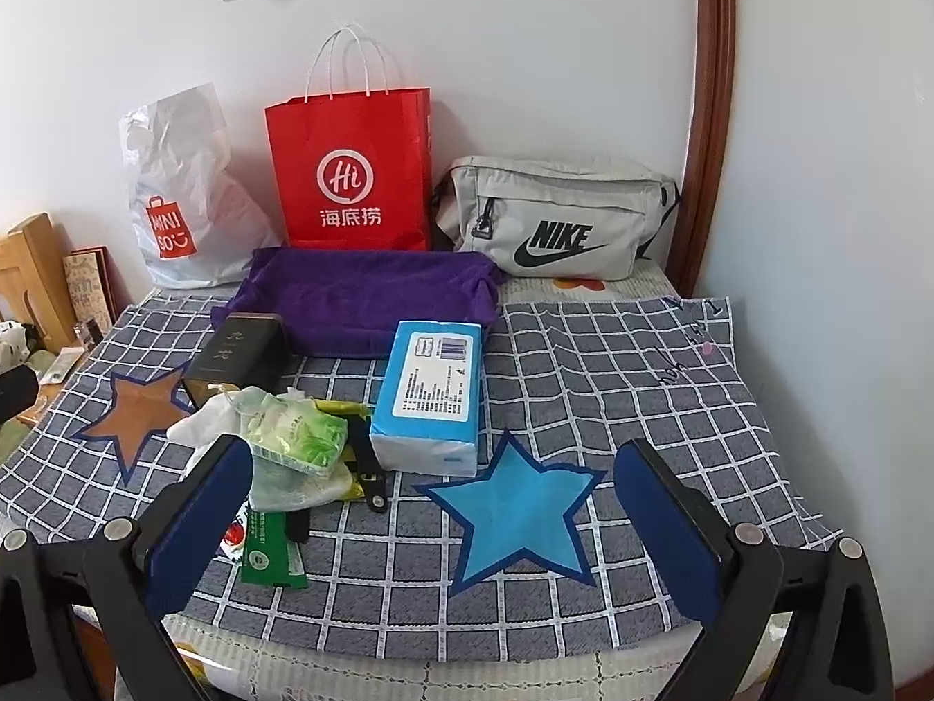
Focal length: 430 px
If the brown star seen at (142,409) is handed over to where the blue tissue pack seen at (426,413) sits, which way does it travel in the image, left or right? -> right
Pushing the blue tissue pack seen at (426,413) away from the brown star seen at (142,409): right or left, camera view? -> right
